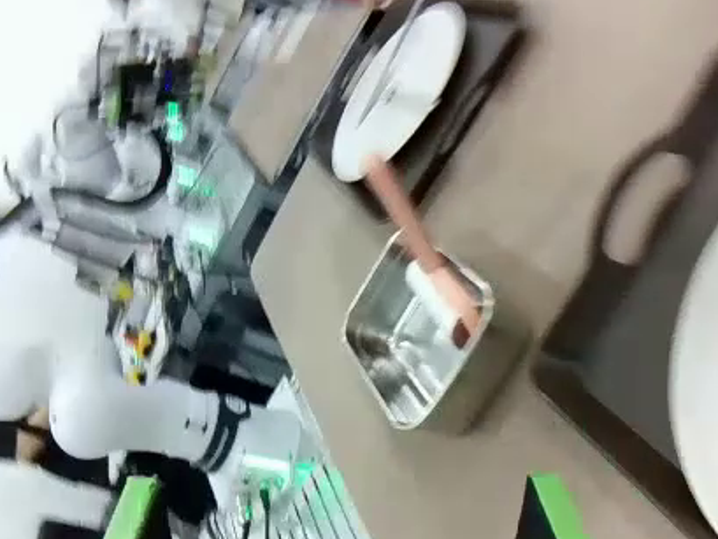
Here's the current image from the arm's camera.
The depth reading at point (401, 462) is 54.0 centimetres.
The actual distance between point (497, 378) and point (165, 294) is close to 202.4 centimetres.
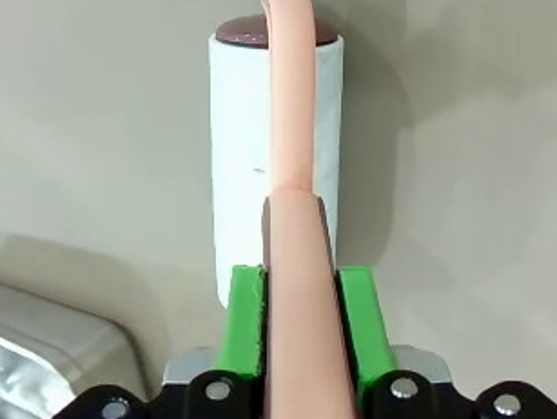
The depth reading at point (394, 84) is 22.8 centimetres.
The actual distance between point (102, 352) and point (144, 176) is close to 10.0 centimetres.
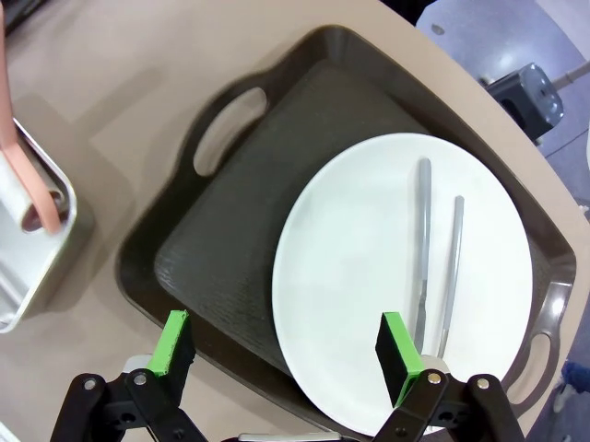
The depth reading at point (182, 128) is 25.7 centimetres.
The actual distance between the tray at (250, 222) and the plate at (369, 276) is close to 10.5 centimetres.
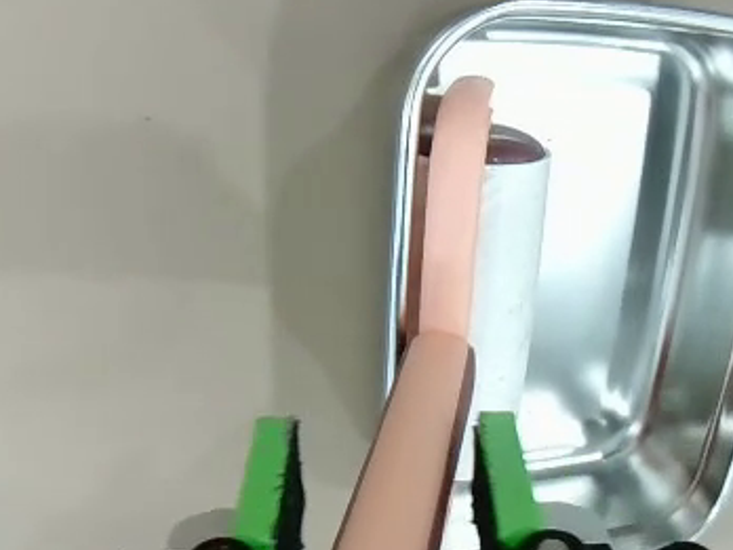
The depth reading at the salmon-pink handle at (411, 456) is 14.0 centimetres.
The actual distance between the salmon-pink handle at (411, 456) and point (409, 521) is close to 1.8 centimetres.
